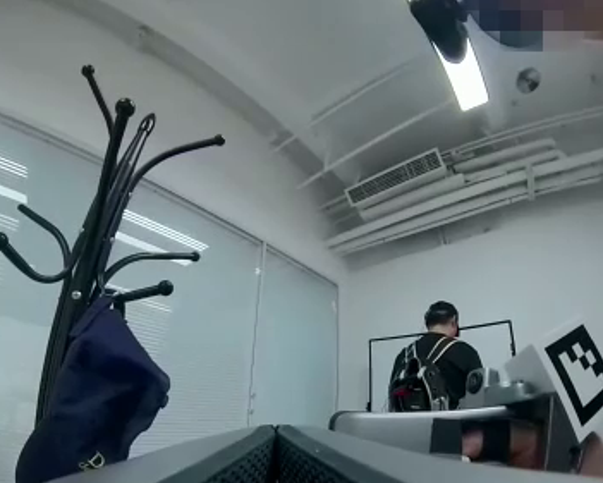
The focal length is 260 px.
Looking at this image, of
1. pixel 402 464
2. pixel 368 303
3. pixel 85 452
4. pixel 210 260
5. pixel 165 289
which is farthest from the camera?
pixel 368 303

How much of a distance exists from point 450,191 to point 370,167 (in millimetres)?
871

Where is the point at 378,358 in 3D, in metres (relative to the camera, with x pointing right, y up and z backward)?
(0.739, -1.058, -2.201)

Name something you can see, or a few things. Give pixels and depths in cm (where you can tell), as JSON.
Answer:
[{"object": "backpack", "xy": [413, 391]}, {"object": "cap", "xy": [95, 401], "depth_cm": 19.3}]

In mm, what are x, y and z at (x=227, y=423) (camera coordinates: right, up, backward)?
(-482, -1191, -1390)

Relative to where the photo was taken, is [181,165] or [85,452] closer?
[85,452]

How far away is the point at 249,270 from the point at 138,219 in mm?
889

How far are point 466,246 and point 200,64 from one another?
285.4 centimetres

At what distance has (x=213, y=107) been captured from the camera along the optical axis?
2.202m

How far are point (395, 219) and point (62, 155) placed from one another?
2588 millimetres

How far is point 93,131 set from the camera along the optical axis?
4.392 ft

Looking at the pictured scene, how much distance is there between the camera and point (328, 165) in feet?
8.450

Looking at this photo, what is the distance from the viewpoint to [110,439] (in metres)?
0.190

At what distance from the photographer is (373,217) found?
2586mm

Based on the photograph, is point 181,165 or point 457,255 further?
point 457,255

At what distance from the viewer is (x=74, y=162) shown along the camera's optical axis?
121.7cm

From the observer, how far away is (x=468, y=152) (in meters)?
2.137

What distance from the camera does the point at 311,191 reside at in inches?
115.66
